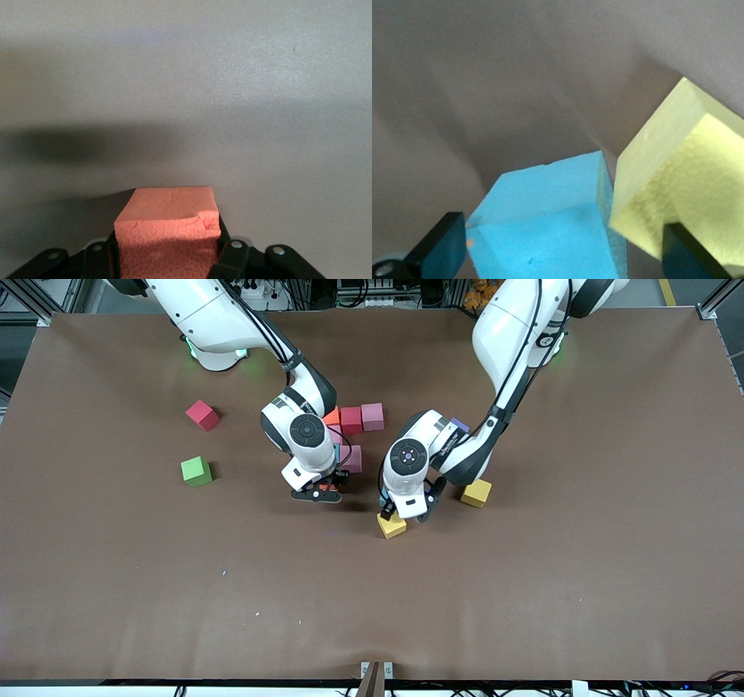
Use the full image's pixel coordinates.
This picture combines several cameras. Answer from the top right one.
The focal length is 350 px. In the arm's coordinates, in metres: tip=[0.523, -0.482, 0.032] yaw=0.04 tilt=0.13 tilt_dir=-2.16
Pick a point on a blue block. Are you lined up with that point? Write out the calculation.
Blue block: pixel (546, 242)
Spot straight below the gripper: (566, 233)
Error right in the image: about -0.007 m
Error up in the image: about 0.006 m (measured parallel to the ground, though from here the point appears below the landing spot)
Image right, in the arm's axes = (cos(yaw), sin(yaw)) = (cos(0.04), sin(0.04)) = (0.999, 0.040)
Image up, in the arm's axes = (-sin(yaw), cos(yaw)) = (-0.040, 0.999)
Move = error right * image right + error up * image up = -0.007 * (0.999, 0.040) + 0.006 * (-0.040, 0.999) = (-0.007, 0.006) m
Goal = tip + move = (0.523, -0.482) + (-0.007, 0.006) = (0.516, -0.476) m
Length of the move = sqrt((-0.007)^2 + 0.006^2) = 0.009 m
Lined up (within 0.02 m)? 0.009 < 0.02, so yes
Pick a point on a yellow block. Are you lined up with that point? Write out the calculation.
Yellow block: pixel (720, 193)
Spot straight below the gripper: (566, 233)
Error right in the image: about 0.062 m
Error up in the image: about 0.033 m
Image right, in the arm's axes = (cos(yaw), sin(yaw)) = (cos(0.04), sin(0.04)) = (0.999, 0.040)
Image up, in the arm's axes = (-sin(yaw), cos(yaw)) = (-0.040, 0.999)
Move = error right * image right + error up * image up = 0.062 * (0.999, 0.040) + 0.033 * (-0.040, 0.999) = (0.061, 0.035) m
Goal = tip + move = (0.523, -0.482) + (0.061, 0.035) = (0.584, -0.447) m
Length of the move = sqrt(0.061^2 + 0.035^2) = 0.070 m
Lined up (within 0.02 m)? 0.070 >= 0.02, so no
